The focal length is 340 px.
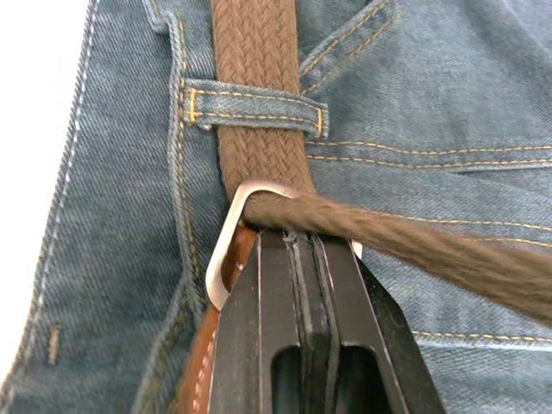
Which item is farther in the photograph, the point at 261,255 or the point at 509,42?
the point at 509,42

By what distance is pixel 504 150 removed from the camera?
5.24 inches

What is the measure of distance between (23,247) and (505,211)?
151 mm

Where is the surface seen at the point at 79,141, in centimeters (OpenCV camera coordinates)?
(-5.9, -1.9, 10.0)

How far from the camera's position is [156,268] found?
0.09 m

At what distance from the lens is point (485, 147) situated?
13.3 cm

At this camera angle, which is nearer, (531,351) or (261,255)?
(261,255)

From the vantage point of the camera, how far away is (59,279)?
0.09 m

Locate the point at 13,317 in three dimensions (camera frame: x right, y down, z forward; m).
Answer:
(-0.067, 0.029, 0.084)

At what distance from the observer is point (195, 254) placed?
0.10m

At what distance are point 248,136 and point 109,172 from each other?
0.04 metres

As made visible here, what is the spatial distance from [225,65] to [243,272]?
0.07m

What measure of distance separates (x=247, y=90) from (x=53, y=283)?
0.250 ft

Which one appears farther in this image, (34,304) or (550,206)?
(550,206)

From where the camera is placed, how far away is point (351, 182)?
0.11m

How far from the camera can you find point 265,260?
2.64 inches

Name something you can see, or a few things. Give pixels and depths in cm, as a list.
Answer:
- silver rectangular buckle (222, 251): 8.3 cm
- brown braided belt (257, 52): 10.6 cm
- faded denim shorts (448, 103): 13.8 cm

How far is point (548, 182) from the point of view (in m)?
0.13
